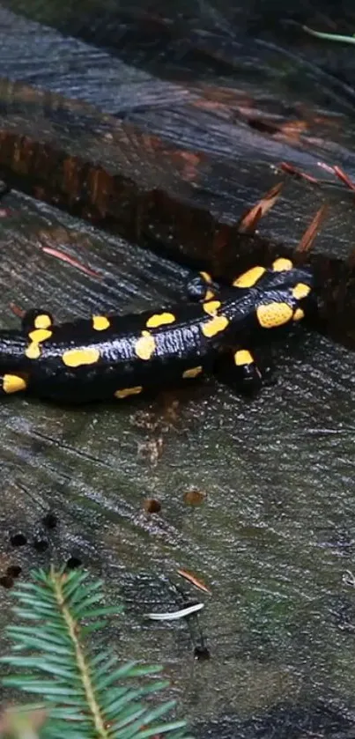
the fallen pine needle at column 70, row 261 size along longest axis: 0.02 meters
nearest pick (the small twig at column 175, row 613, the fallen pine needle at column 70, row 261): The small twig
